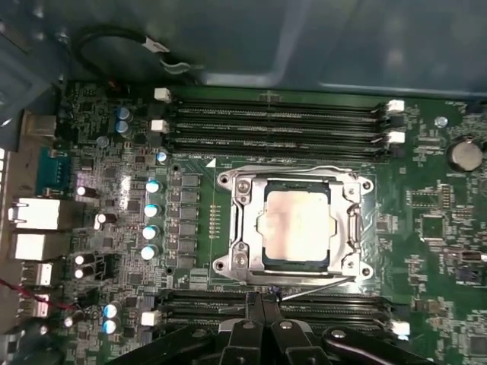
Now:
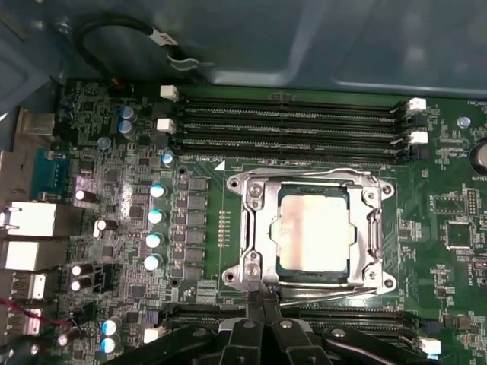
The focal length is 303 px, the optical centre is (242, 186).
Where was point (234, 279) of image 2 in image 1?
[224, 268]
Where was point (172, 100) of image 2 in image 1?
[165, 102]
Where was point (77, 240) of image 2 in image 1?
[79, 232]
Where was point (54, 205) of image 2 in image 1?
[58, 201]
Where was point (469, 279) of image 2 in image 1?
[440, 268]
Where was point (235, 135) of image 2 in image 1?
[225, 134]
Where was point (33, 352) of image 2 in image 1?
[42, 332]
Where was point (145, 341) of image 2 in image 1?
[143, 323]
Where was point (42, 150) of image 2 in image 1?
[46, 149]
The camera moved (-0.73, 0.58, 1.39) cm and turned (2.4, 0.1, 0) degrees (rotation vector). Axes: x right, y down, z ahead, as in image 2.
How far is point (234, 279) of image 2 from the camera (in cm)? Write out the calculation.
Match in image 1: (224, 268)
Lens distortion: small
Without the rotation = (224, 268) rotated by (-2.4, -0.1, 0) degrees = (223, 282)
Parallax in x = 223 - 234 = -11 px
Pixels from centre = 223 - 242 = -19 px
Depth = (focal length * move right - pixels from centre * move ahead) / parallax = (303 * (-0.73) - (-19) * 1.39) / (-11) = (-221.19 - (-26.41)) / (-11) = -194.78 / (-11) = 17.7 cm
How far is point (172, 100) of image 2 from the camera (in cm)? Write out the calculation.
Match in image 1: (165, 102)
Lens distortion: small
Without the rotation = (165, 102) rotated by (-2.4, -0.1, 0) degrees = (165, 115)
Parallax in y = 115 - 100 = 15 px
Pixels from centre = 115 - 186 = -71 px
Depth = (focal length * move down - pixels from centre * move ahead) / parallax = (303 * 0.58 - (-71) * 1.39) / 15 = (175.74 - (-98.69)) / 15 = 274.43 / 15 = 18.3 cm
